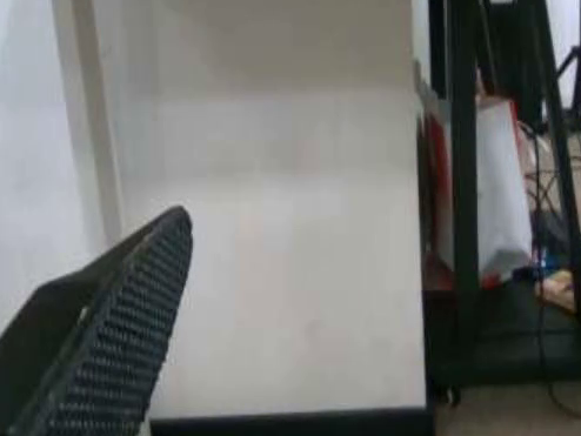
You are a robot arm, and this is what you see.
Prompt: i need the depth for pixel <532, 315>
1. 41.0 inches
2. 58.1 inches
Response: 1. 41.0 inches

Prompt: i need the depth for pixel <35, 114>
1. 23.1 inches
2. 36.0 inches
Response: 2. 36.0 inches

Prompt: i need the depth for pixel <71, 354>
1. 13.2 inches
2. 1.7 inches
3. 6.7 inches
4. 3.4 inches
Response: 4. 3.4 inches

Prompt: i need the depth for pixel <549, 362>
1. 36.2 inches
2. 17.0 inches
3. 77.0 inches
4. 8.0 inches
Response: 1. 36.2 inches

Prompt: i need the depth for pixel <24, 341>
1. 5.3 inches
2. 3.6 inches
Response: 2. 3.6 inches

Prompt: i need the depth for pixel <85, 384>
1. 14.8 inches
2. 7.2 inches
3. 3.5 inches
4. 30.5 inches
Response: 3. 3.5 inches

